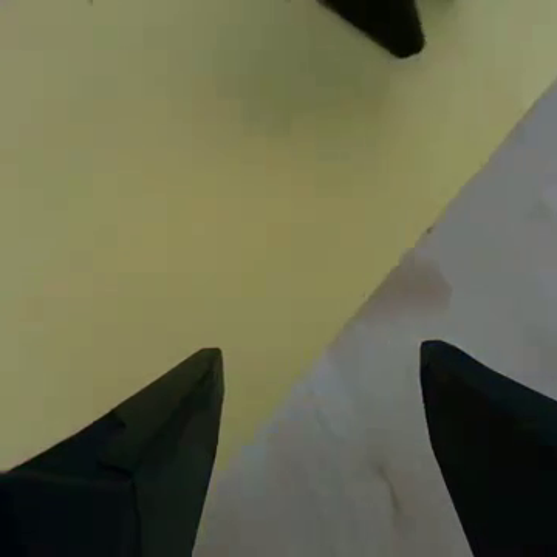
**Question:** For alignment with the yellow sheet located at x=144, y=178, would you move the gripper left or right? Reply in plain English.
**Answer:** To grasp the yellow sheet located at x=144, y=178, the jaws have to slide left.

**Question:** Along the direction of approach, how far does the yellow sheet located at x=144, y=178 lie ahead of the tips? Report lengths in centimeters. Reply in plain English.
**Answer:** Depth-wise, along the approach, the yellow sheet located at x=144, y=178 lies in front of the fingers by 9.4 cm.

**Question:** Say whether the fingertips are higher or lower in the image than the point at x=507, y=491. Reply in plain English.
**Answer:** The fingertips are higher in the image.

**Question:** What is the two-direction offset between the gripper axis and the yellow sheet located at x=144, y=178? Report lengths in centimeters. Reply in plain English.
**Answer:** Aligning the claw with the yellow sheet located at x=144, y=178 in the gripper's frame takes 5.7 cm to the left and 2.5 cm up.

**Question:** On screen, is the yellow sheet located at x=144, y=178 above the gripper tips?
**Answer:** Yes.

